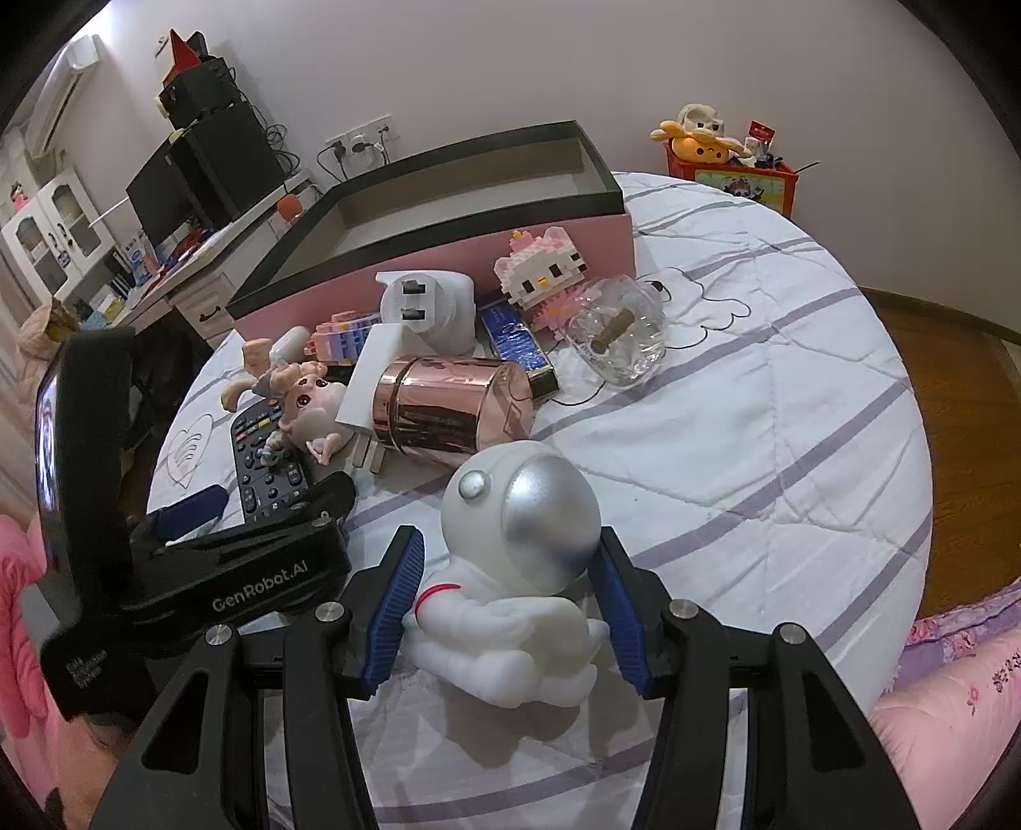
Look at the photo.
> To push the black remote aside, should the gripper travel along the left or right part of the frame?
Left.
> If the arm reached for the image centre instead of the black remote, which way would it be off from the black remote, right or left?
Right.
